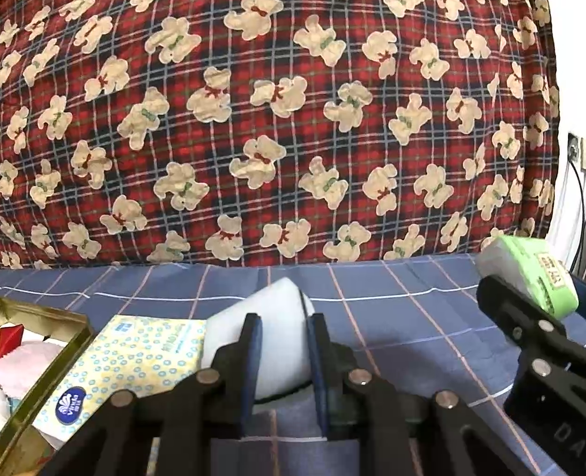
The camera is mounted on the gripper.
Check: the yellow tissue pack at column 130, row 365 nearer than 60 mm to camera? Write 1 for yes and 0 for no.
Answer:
0
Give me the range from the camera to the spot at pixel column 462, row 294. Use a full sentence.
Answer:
Measured from the camera, the spot at pixel column 462, row 294 is 337 mm away.
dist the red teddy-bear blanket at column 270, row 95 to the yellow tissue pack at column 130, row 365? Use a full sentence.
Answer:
The distance separating the red teddy-bear blanket at column 270, row 95 and the yellow tissue pack at column 130, row 365 is roughly 340 mm.
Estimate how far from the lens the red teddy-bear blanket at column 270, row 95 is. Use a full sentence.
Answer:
Looking through the camera, the red teddy-bear blanket at column 270, row 95 is about 341 mm away.
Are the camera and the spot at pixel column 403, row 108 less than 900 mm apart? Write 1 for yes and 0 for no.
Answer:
1
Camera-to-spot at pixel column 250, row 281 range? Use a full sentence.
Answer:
The spot at pixel column 250, row 281 lies at roughly 378 mm from the camera.
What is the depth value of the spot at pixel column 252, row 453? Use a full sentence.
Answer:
Seen from the camera, the spot at pixel column 252, row 453 lies at a depth of 145 mm.
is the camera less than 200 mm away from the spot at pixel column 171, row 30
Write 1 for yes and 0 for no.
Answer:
0
